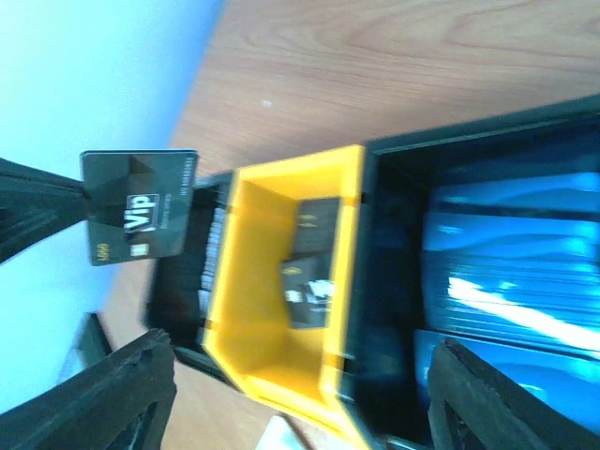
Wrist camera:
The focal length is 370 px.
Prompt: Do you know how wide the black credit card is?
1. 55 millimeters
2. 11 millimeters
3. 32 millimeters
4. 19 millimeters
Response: 1

